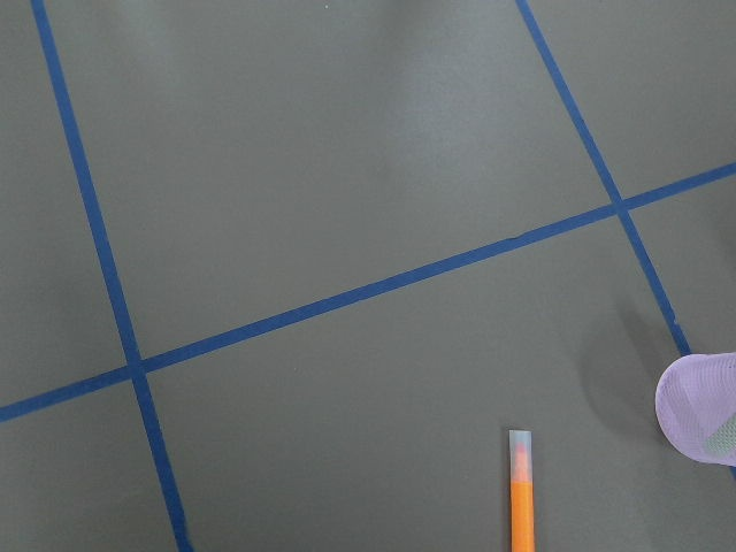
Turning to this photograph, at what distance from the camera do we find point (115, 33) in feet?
1.435

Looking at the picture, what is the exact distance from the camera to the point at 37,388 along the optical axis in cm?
37.7

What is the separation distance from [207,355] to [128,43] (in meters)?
0.266

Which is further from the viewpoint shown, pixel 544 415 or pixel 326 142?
pixel 326 142

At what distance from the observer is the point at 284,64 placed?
446 millimetres

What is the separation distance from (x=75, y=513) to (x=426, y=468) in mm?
245

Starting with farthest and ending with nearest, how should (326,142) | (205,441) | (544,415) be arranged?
(326,142) → (544,415) → (205,441)

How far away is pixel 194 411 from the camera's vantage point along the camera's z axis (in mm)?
384

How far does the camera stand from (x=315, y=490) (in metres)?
0.380

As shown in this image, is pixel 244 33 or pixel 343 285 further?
pixel 244 33

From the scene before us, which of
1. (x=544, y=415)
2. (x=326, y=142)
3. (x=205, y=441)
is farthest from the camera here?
(x=326, y=142)

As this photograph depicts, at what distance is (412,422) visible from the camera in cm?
39.6

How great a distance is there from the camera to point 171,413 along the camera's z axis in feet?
1.253

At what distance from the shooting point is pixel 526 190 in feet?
1.453

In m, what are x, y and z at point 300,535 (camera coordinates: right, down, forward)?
(-0.047, 0.180, 0.373)

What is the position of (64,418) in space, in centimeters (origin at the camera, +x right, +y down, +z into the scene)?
(-21.3, 9.8, 37.5)

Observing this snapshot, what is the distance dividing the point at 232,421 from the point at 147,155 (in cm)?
21.6

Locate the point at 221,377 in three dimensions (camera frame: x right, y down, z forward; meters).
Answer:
(-0.107, 0.073, 0.390)

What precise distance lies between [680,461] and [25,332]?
0.497 metres

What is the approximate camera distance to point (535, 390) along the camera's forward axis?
16.11 inches

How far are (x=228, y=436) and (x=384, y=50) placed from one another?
33.8cm

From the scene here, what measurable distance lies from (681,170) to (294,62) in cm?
34.3

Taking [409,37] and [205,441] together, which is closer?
[205,441]
